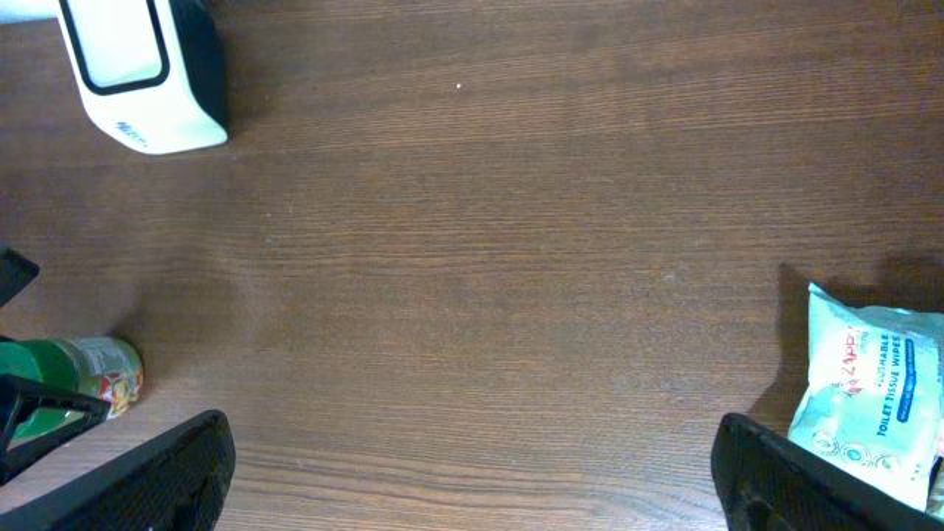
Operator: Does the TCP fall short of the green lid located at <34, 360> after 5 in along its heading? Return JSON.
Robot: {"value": true}
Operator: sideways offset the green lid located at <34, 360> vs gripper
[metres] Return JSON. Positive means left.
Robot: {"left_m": 0.29}
